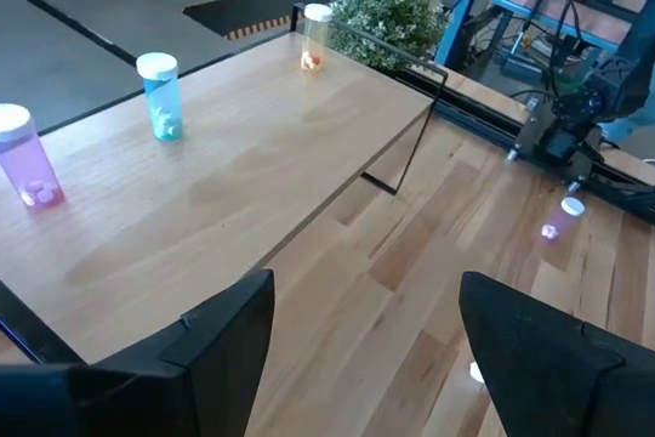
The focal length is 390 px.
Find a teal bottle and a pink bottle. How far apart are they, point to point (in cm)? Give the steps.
Teal bottle: at (163, 94), depth ≈ 28.7 cm
Pink bottle: at (16, 153), depth ≈ 22.1 cm
Gap across the image ≈ 7.7 cm
Depth gap = 28.7 − 22.1 = 6.6 cm
Straight-line distance = √(gap across the image² + depth gap²) = √(7.7² + 6.6²) = 10.1 cm
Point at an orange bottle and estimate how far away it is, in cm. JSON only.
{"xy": [312, 22], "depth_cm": 39.3}
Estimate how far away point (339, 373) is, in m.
0.363
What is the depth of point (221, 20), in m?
2.717
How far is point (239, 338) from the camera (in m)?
0.076
